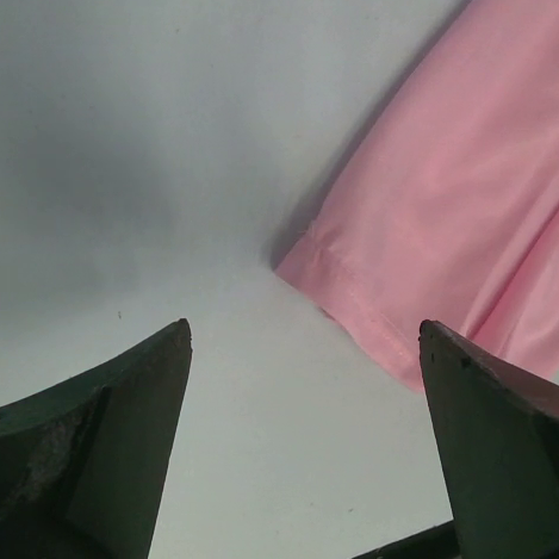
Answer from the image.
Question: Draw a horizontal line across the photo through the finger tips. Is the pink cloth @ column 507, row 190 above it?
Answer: yes

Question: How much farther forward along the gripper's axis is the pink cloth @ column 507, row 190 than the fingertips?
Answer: 10.7 centimeters

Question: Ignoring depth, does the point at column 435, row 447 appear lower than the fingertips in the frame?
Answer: yes

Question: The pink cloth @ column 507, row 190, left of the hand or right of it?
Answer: right

